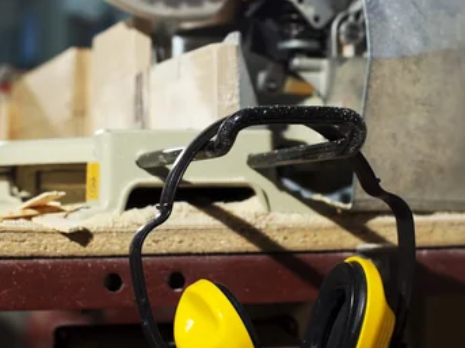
Operator: Is the black headband nearer the camera than the wood plank near (x=119, y=77), or is it the reverse?
Robot: black headband
